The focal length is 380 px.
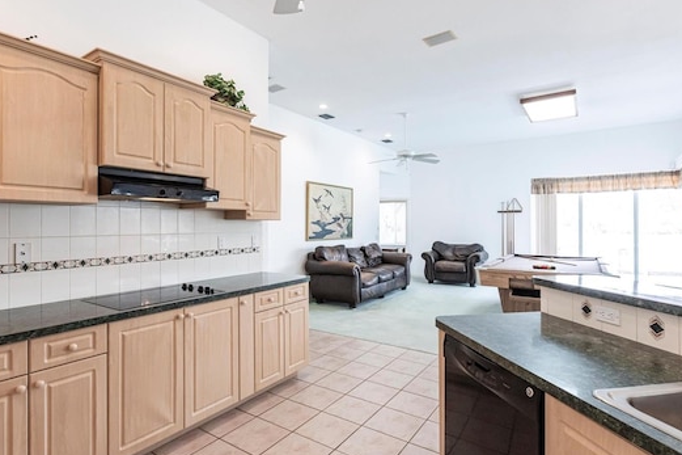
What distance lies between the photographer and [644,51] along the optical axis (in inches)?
159

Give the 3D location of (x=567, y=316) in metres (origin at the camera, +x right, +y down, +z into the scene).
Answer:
(1.08, 0.43, 1.90)

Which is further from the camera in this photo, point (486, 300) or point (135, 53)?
point (486, 300)

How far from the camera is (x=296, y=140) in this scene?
618cm

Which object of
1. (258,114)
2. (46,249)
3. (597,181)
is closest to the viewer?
(46,249)

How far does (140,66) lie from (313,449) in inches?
99.1

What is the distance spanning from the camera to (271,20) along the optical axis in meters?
3.28

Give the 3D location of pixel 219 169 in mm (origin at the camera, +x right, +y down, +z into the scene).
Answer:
(-922, -433, 2823)

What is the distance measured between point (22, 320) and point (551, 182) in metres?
8.48

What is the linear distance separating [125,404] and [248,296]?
99 centimetres

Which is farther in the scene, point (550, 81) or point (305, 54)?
point (550, 81)

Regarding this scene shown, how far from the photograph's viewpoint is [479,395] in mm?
1504

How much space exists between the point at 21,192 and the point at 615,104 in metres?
7.02

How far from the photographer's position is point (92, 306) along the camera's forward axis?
6.81 ft

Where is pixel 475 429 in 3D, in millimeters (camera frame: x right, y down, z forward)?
(517, 780, 1517)

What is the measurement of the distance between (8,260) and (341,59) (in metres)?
3.41

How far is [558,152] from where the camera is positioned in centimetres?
781

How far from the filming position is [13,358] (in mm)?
1557

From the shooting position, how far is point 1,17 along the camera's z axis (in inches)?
76.8

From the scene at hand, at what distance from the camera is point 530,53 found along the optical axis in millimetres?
4008

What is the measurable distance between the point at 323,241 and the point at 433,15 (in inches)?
168

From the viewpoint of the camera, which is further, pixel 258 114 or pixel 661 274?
pixel 661 274

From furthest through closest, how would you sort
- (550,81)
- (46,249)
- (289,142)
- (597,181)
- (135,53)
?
(597,181) → (289,142) → (550,81) → (135,53) → (46,249)
